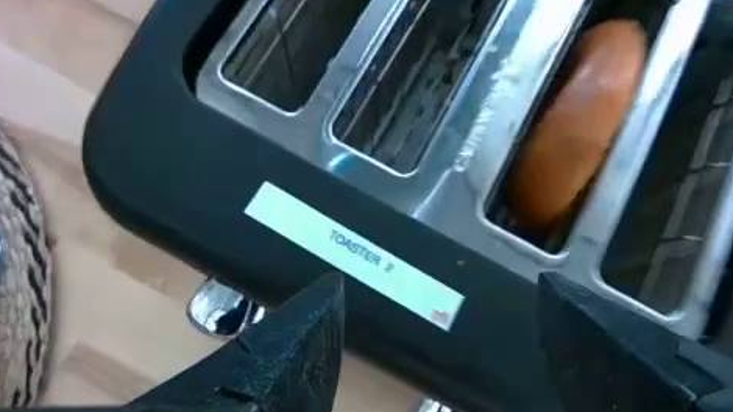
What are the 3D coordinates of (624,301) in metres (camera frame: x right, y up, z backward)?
(0.086, -0.032, -0.161)

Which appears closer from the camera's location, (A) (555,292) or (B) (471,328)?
(A) (555,292)

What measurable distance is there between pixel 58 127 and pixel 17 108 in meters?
0.028

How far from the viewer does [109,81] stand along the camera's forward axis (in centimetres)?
16.8

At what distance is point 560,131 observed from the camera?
0.175 meters

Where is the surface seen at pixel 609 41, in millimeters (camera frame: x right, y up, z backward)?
(92, 63, -187)

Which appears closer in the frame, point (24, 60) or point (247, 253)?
point (247, 253)

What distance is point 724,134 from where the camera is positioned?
0.184m

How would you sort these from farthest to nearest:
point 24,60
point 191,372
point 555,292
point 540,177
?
point 24,60 → point 540,177 → point 555,292 → point 191,372

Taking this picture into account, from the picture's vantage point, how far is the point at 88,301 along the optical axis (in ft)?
1.014

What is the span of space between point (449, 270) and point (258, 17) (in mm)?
109

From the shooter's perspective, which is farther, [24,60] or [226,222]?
[24,60]

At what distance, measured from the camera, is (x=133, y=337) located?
30.5cm

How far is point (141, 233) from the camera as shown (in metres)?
0.161

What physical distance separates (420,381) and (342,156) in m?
0.076

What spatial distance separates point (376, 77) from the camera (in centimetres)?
18.5

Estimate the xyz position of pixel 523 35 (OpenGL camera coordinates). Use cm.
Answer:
(5.8, 6.3, -18.5)

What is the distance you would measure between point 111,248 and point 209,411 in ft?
0.971

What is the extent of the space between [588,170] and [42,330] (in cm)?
30.3

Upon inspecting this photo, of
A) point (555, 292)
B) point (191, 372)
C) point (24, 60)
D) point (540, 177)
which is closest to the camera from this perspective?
point (191, 372)

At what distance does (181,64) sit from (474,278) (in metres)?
0.117

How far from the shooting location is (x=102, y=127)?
16.4 cm

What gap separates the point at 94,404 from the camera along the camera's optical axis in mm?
296
